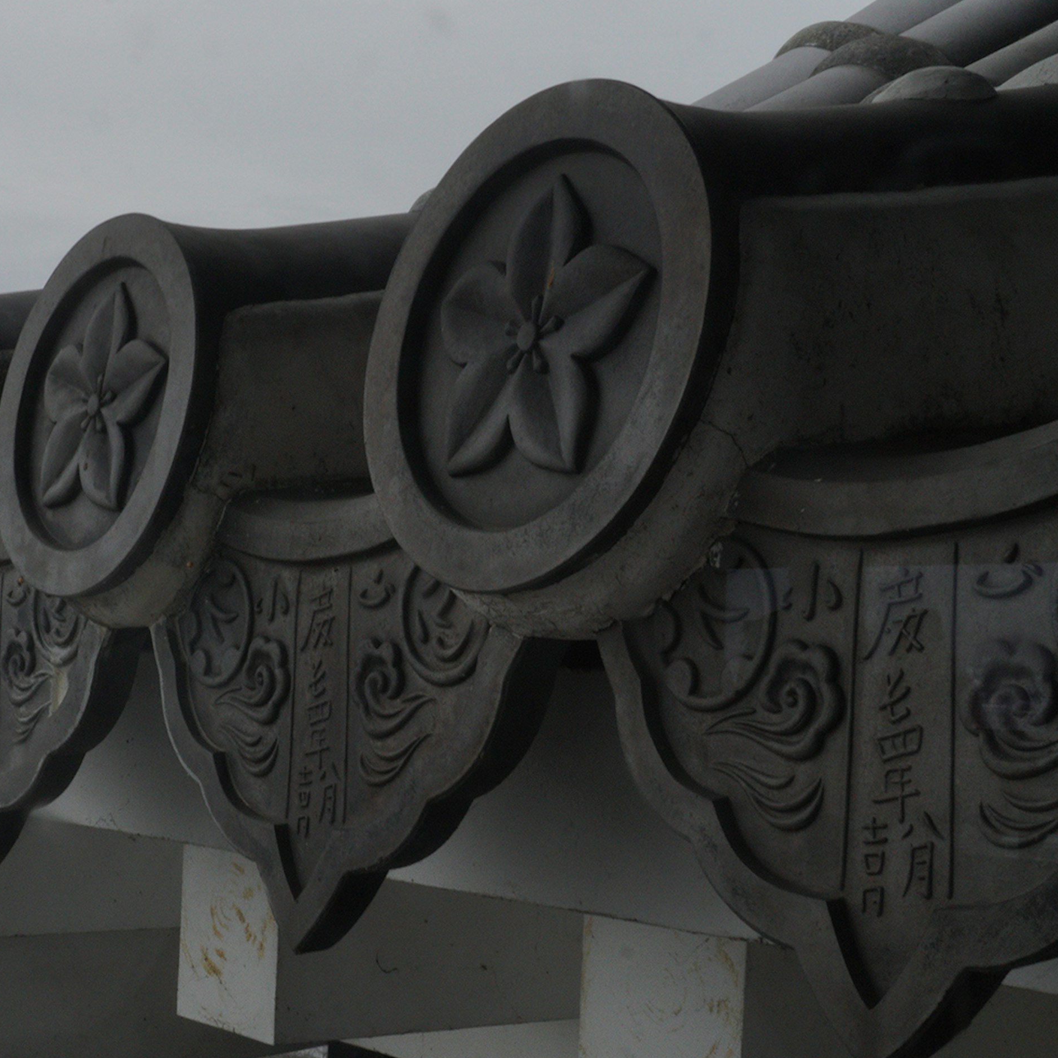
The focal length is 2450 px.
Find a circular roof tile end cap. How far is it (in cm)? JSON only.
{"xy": [541, 342], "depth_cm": 84.1}
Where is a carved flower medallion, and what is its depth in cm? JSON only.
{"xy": [535, 338], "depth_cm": 84.1}
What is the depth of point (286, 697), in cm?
88.4
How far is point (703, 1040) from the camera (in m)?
0.903
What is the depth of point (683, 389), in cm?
82.5
